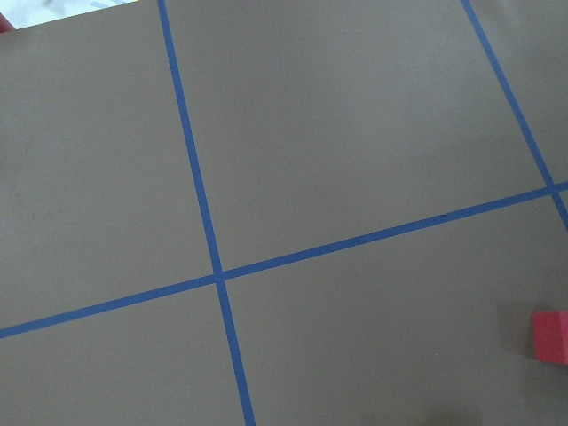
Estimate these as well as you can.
- Euclidean distance point (332, 319) to point (191, 219) (m): 0.198
- distance from camera to point (182, 44) (m): 0.549
- point (185, 106) distance from lens (m): 0.525
- point (471, 295) vs point (490, 27) nearer camera: point (471, 295)
